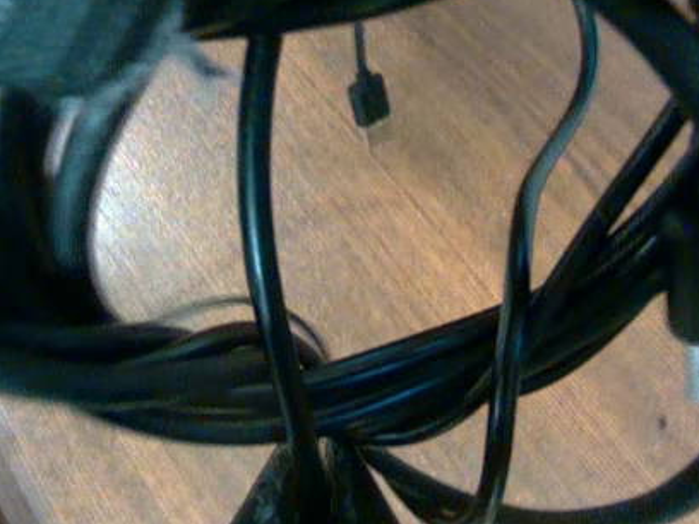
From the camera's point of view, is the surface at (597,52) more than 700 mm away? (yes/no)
no
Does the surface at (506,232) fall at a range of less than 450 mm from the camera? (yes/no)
yes
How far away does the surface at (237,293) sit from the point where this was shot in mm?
around 271 mm
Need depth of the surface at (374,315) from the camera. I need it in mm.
around 265 mm
